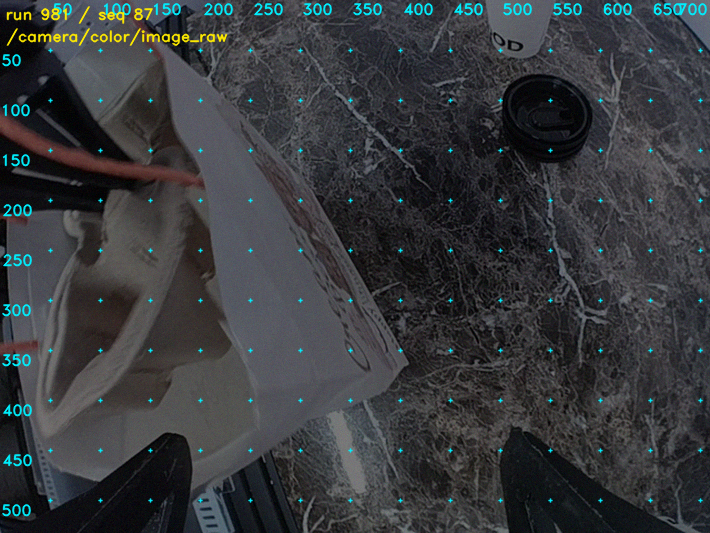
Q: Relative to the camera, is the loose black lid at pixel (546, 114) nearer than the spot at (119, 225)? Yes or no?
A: no
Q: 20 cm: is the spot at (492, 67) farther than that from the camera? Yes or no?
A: yes
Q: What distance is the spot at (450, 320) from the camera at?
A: 33 cm
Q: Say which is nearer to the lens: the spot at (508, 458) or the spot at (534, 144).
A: the spot at (508, 458)
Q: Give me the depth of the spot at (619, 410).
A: 27 cm
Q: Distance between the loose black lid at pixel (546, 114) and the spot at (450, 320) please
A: 22 cm
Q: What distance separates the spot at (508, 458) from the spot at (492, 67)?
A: 42 cm
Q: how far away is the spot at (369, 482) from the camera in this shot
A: 32 cm
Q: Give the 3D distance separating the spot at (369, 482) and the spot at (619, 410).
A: 24 cm
